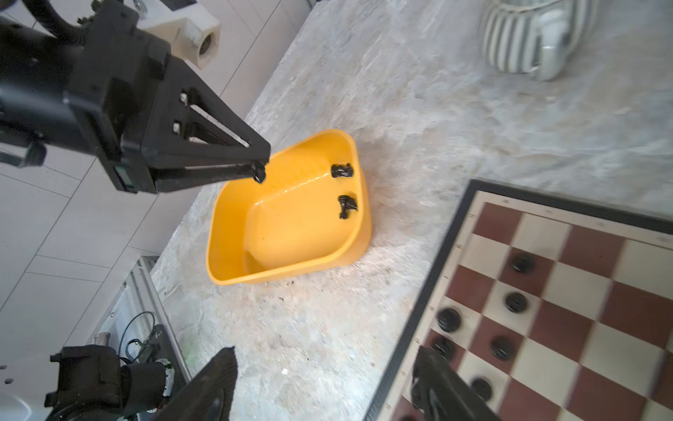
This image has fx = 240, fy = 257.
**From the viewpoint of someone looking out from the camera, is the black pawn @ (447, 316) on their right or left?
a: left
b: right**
b

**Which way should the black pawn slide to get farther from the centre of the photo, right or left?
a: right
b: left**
a

